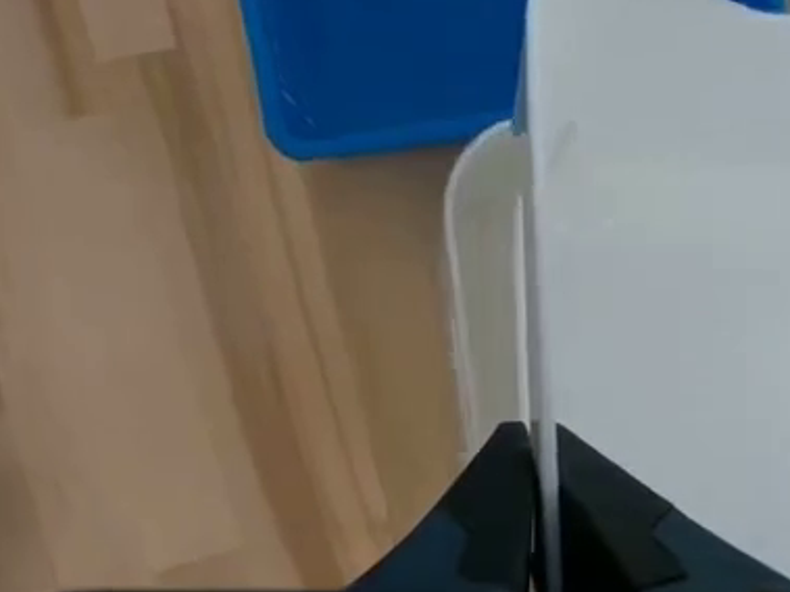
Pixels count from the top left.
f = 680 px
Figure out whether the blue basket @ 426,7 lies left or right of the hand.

left

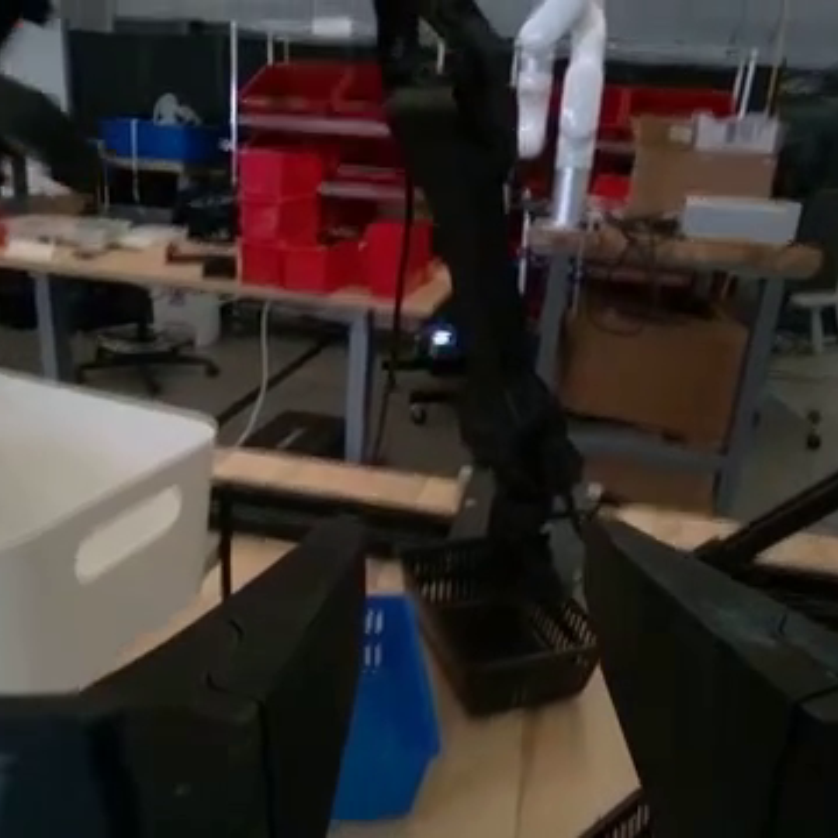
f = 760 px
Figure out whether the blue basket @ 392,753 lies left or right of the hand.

left

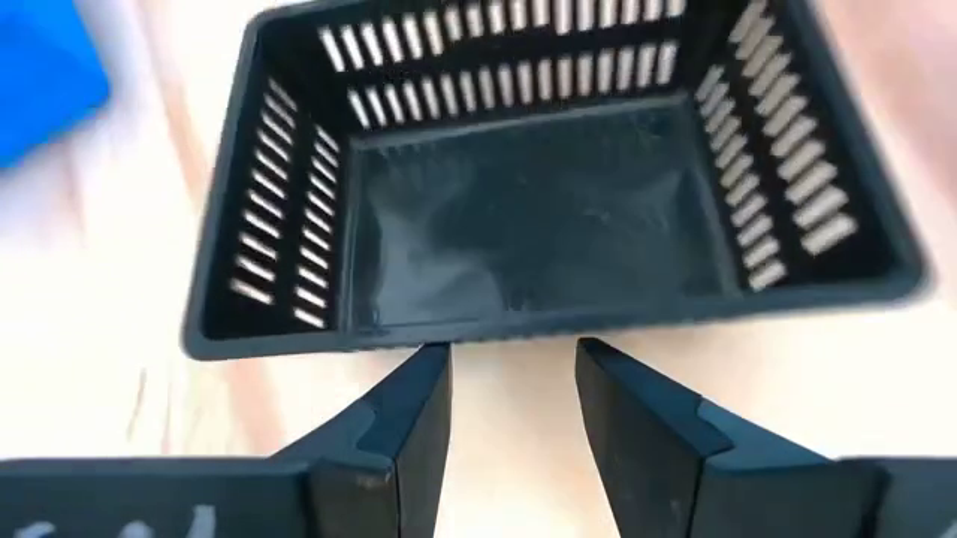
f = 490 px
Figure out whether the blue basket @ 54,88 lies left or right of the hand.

left

